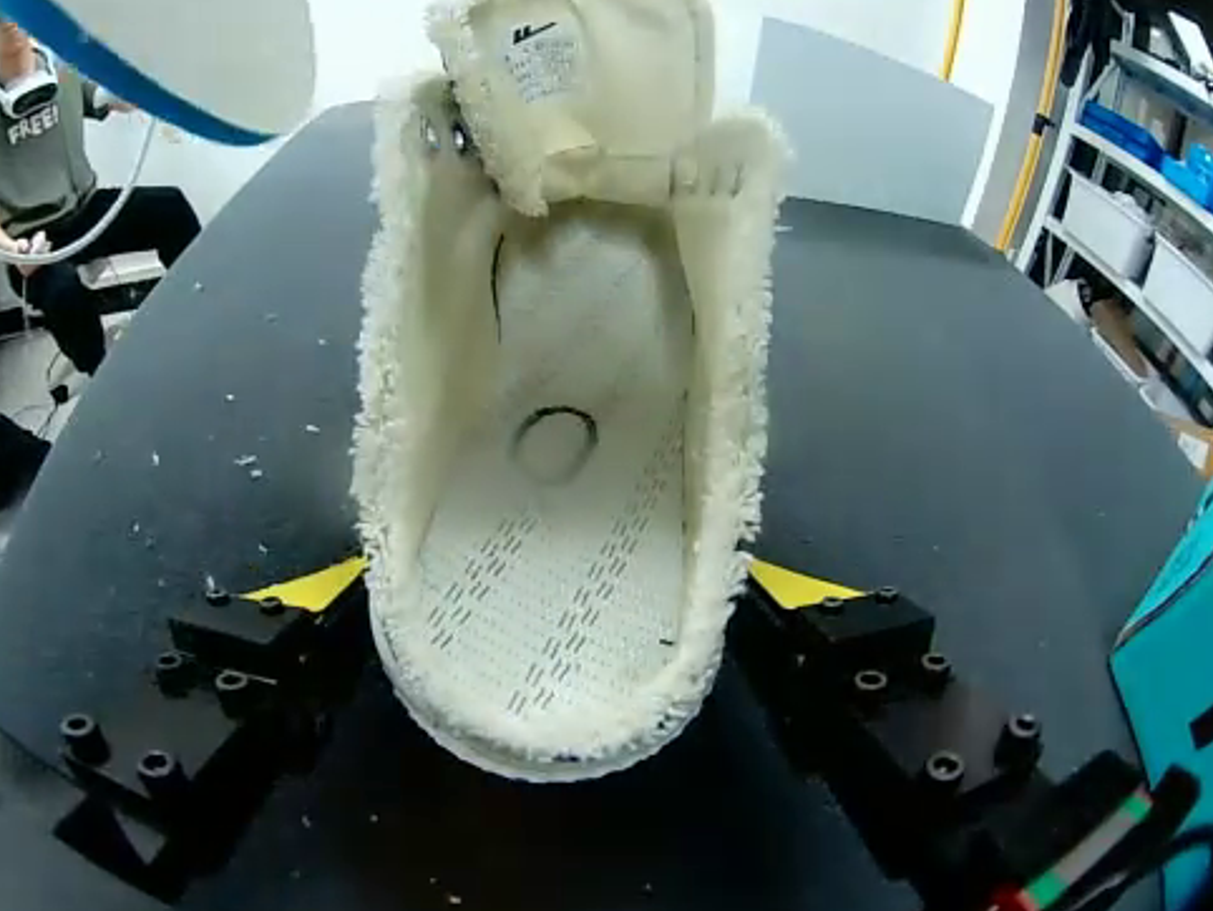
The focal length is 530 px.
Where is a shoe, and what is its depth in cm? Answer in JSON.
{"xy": [557, 512], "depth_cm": 12.8}
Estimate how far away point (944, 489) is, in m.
0.155
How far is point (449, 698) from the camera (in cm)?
7.3
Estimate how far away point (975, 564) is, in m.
0.129
